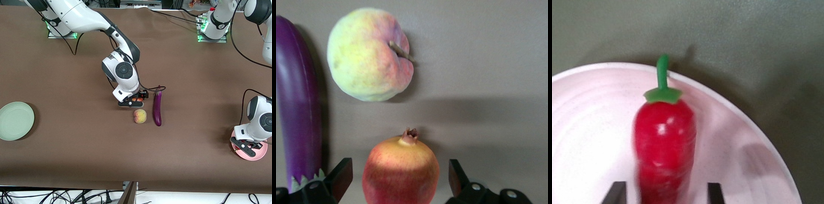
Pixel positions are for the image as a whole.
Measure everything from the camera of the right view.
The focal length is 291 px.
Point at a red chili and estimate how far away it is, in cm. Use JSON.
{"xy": [665, 145], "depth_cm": 13.1}
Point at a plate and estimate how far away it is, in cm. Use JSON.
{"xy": [556, 145], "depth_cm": 18.7}
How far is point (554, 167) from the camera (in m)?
0.193
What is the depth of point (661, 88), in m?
0.137
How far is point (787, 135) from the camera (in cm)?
16.2
